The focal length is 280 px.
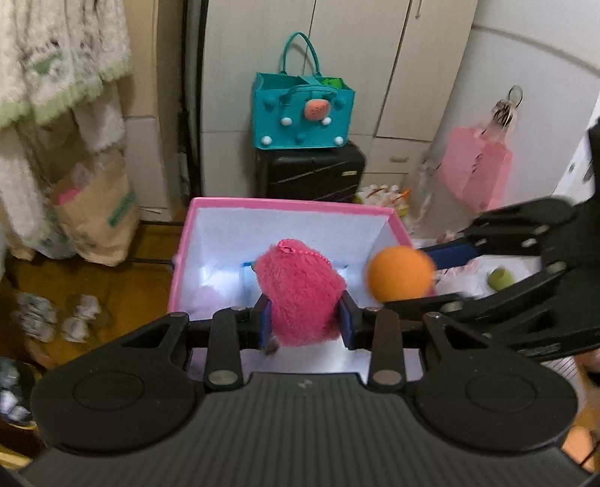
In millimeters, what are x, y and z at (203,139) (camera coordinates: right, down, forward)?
(-351, -324, 905)

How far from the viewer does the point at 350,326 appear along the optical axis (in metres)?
0.112

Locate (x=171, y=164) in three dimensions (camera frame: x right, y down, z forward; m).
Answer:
(-0.575, -0.295, 1.105)

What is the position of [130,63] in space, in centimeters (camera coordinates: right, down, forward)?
(-54.2, -52.7, 63.5)

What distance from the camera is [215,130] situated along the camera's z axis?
0.898 meters

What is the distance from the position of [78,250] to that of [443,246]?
3.490ft

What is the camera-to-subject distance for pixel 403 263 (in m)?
0.153

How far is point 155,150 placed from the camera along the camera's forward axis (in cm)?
98.4

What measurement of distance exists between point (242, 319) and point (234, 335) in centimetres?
2.6

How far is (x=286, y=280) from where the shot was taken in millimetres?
144

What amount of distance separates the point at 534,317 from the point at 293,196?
0.850m

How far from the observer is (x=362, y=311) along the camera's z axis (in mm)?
122

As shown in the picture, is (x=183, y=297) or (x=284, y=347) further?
(x=284, y=347)

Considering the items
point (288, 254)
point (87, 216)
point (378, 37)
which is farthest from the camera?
point (378, 37)

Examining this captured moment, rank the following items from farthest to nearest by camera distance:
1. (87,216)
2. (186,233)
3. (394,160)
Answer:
(394,160) → (87,216) → (186,233)

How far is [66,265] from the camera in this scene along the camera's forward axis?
3.070 feet

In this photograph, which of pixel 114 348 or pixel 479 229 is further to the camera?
pixel 479 229

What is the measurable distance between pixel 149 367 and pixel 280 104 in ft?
2.510

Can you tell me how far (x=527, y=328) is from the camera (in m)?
0.087

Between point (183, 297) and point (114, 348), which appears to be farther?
point (183, 297)

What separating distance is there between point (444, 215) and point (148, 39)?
55.03 inches

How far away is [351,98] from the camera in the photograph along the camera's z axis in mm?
765

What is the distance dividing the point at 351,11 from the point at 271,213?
861 millimetres
